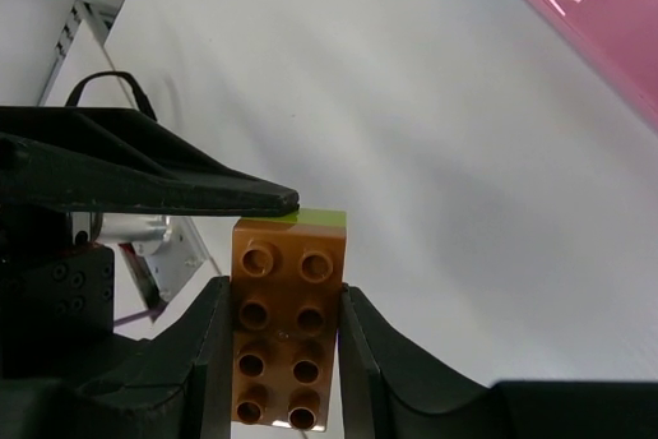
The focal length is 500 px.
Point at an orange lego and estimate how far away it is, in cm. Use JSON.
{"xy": [286, 259], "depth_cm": 13.9}
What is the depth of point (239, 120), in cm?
48.4
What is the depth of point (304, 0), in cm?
42.8
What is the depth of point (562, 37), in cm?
29.8
